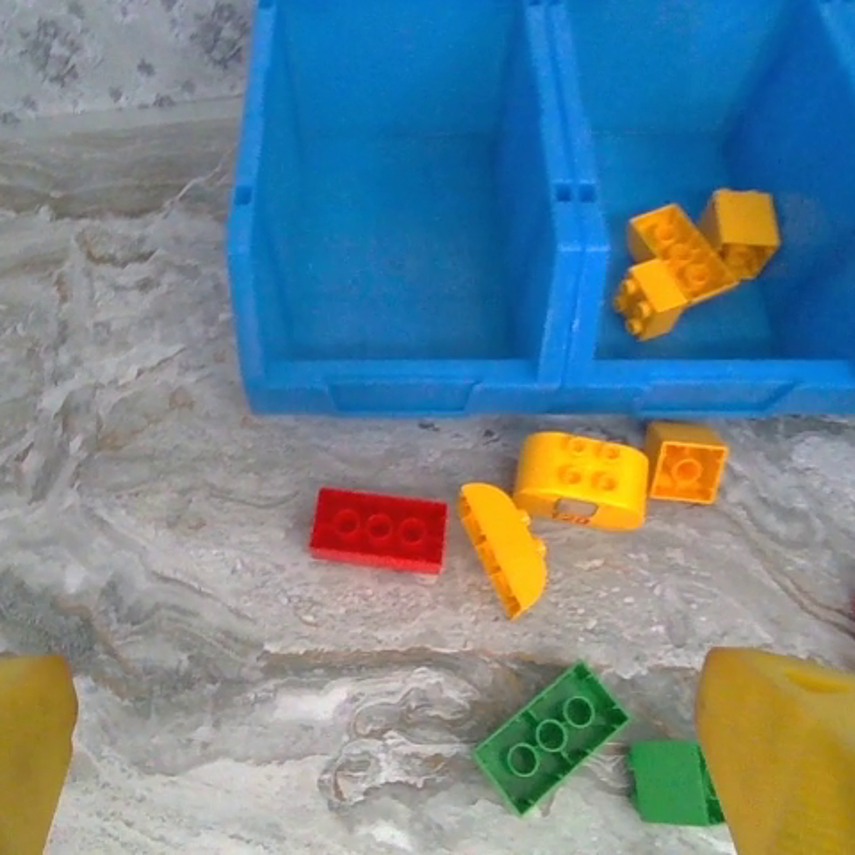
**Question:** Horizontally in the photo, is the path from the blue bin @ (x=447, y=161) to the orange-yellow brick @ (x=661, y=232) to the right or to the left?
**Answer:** right

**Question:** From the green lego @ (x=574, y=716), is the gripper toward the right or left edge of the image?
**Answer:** left

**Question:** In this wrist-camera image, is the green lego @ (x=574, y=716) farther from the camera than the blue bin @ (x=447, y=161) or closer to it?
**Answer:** closer

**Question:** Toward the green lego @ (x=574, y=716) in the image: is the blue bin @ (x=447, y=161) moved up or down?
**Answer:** down

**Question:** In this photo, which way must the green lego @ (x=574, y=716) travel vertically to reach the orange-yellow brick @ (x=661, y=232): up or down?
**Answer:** up

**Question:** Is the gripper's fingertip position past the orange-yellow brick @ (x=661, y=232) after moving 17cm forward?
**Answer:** no

